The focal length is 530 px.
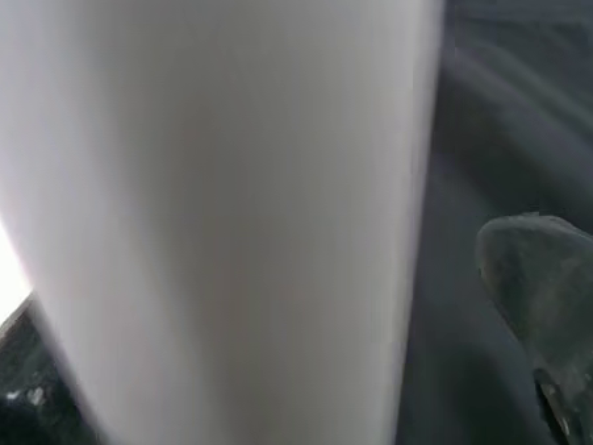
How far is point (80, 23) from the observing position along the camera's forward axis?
3.8cm

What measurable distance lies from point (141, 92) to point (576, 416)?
0.07 meters

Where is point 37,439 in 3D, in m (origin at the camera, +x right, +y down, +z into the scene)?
(-0.030, 0.025, 0.063)

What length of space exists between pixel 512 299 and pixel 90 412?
63mm

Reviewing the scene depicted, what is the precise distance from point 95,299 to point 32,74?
2.9cm

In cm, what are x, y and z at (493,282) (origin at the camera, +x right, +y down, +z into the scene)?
(3.3, 1.0, 9.0)

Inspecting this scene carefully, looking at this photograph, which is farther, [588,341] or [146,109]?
[588,341]

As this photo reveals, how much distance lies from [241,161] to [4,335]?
4.1cm

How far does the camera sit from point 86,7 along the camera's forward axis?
0.04 metres

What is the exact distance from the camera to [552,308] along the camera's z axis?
0.246 feet

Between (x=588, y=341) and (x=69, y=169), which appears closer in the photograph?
(x=69, y=169)

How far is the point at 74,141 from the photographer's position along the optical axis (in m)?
0.04

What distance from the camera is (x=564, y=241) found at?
0.08 metres

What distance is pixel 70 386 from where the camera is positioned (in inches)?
2.71

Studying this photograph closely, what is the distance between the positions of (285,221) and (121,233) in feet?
0.06

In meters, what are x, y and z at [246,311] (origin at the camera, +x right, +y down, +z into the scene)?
(-0.006, 0.010, 0.061)

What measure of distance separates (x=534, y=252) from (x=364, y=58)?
0.158ft

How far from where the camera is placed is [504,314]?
3.46 inches

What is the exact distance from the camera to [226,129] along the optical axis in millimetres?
52

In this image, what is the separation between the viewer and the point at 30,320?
7.0 centimetres
